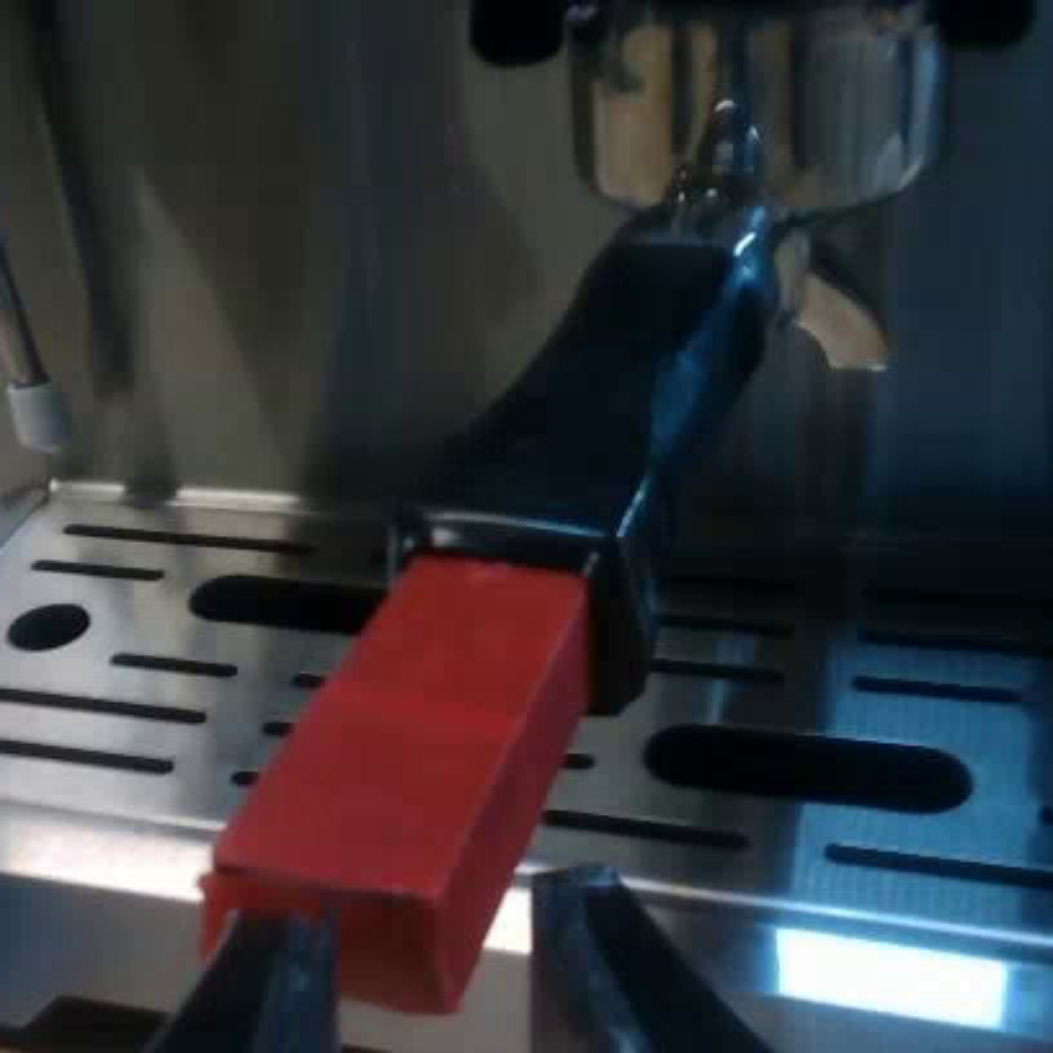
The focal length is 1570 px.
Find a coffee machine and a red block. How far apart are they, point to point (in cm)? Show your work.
Coffee machine: pixel (269, 243), depth ≈ 34.3 cm
Red block: pixel (391, 819), depth ≈ 13.0 cm
Difference across the image ≈ 10.6 cm
Depth difference = 34.3 − 13.0 = 21.3 cm
Total distance = √(difference across the image² + depth difference²) = √(10.6² + 21.3²) = 23.8 cm
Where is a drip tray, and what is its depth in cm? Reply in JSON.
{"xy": [873, 749], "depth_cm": 28.5}
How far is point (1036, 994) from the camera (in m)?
0.238
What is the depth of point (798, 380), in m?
0.323
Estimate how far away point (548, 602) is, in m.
0.153
